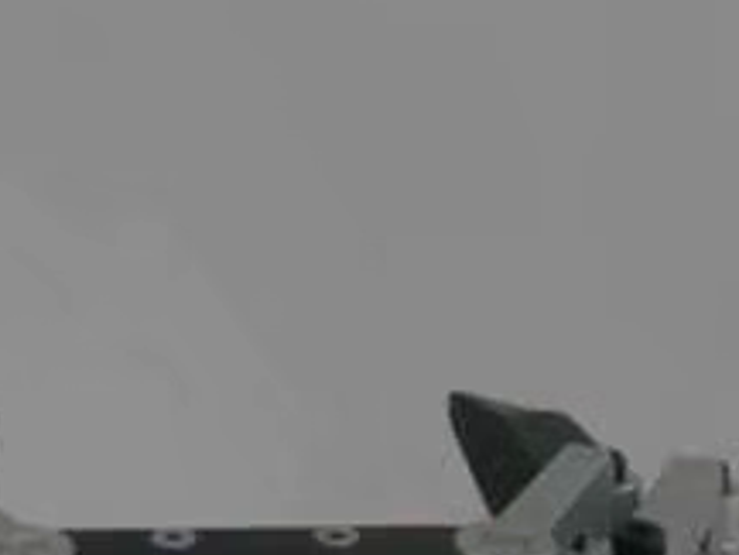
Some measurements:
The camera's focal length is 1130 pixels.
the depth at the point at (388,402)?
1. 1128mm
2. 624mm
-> 2.
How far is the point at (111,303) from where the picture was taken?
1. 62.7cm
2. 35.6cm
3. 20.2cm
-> 1.
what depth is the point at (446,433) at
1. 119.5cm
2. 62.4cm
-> 2.
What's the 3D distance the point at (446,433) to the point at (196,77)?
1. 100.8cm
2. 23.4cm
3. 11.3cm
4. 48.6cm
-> 2.
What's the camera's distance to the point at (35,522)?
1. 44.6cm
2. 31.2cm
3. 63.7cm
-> 3.
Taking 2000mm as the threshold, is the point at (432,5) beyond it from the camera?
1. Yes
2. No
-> 2.
